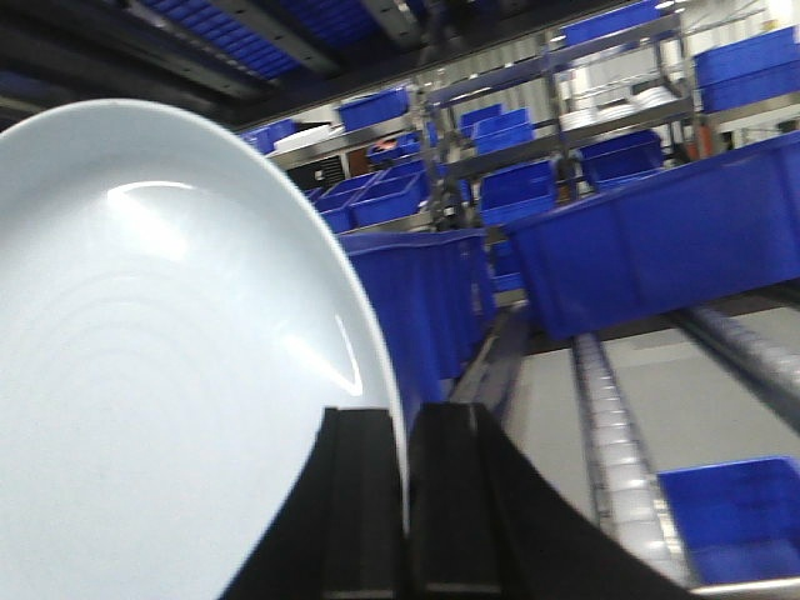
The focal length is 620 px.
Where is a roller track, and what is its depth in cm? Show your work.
Position in the image: (613, 425)
Opposite edges: (589, 478), (648, 455)
Apparent size = sqrt((648 - 589)**2 + (478 - 455)**2) = 63 px
Physical size ~ 4.5 cm
Depth = focal length * physical size / apparent size = 620 * 4.5 / 63 = 44.3 cm
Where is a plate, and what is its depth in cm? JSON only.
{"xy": [163, 375], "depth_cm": 16.5}
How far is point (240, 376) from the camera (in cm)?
16.0
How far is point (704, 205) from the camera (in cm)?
77.4
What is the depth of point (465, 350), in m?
0.816
